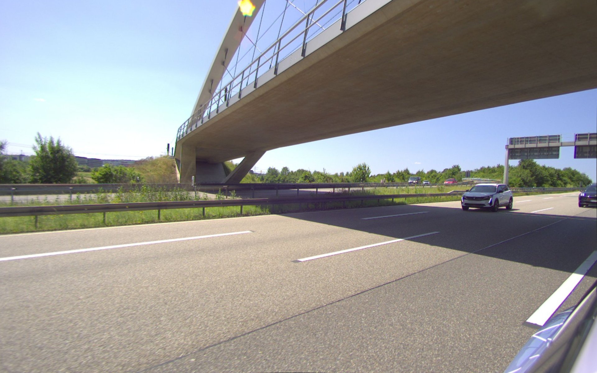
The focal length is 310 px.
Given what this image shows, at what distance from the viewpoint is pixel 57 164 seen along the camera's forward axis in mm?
26090

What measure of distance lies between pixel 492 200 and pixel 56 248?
19.9 metres

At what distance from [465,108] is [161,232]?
16238 millimetres

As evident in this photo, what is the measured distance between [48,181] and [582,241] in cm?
3307

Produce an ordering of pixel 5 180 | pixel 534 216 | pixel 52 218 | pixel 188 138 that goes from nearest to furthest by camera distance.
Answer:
pixel 52 218 < pixel 534 216 < pixel 5 180 < pixel 188 138

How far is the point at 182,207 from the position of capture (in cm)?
1330

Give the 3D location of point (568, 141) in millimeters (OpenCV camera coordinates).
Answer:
(40246, -5857, 45384)

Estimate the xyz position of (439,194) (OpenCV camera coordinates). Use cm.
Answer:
(1362, 104, 2906)

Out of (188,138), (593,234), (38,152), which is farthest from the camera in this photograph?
(188,138)

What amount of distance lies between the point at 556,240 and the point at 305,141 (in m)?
25.7

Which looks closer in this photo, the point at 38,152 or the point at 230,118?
the point at 230,118

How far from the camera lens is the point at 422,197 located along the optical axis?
2733cm

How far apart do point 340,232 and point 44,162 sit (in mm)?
28204

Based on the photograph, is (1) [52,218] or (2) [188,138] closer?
(1) [52,218]

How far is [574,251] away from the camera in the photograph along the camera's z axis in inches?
274

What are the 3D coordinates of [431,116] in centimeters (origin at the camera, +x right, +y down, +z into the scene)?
(848, -394, 1912)

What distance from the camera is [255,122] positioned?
22.9m

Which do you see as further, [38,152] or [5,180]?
[38,152]

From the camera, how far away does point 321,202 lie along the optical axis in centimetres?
2081

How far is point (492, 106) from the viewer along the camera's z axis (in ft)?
53.3

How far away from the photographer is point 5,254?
6.56m

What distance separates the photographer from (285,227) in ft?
35.3

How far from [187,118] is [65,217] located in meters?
20.9
